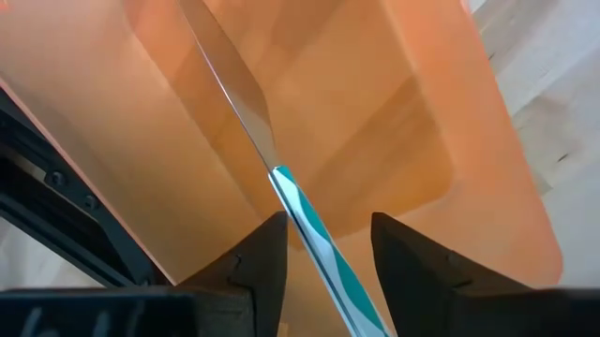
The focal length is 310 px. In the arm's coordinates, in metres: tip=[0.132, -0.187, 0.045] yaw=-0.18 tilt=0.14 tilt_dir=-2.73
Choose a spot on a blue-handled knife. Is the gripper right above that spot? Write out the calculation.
Blue-handled knife: at (314, 235)
Where the gripper would land: (330, 224)
Offset right in the image ~ -0.006 m
Offset up in the image ~ -0.002 m
Image right, in the arm's axes = (cos(yaw), sin(yaw)) = (cos(-0.18), sin(-0.18)) = (0.984, -0.179)
Image up, in the arm's axes = (-sin(yaw), cos(yaw)) = (0.179, 0.984)
Move = offset right * image right + offset up * image up = -0.006 * (0.984, -0.179) + (-0.002) * (0.179, 0.984) = (-0.006, -0.001) m
New position = tip + move = (0.132, -0.187) + (-0.006, -0.001) = (0.126, -0.188) m
Distance to move = sqrt((-0.006)**2 + (-0.001)**2) = 0.006 m
Lined up (within 0.02 m)? 0.006 < 0.02, so yes
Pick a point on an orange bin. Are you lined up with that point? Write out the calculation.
Orange bin: at (375, 112)
Where the gripper would land: (330, 224)
Offset right in the image ~ 0.018 m
Offset up in the image ~ 0.028 m
Image right, in the arm's axes = (cos(yaw), sin(yaw)) = (cos(-0.18), sin(-0.18)) = (0.984, -0.179)
Image up, in the arm's axes = (-sin(yaw), cos(yaw)) = (0.179, 0.984)
Move = offset right * image right + offset up * image up = 0.018 * (0.984, -0.179) + 0.028 * (0.179, 0.984) = (0.023, 0.024) m
New position = tip + move = (0.132, -0.187) + (0.023, 0.024) = (0.155, -0.163) m
Distance to move = sqrt(0.023**2 + 0.024**2) = 0.033 m
Lined up (within 0.02 m)? 0.033 >= 0.02, so no
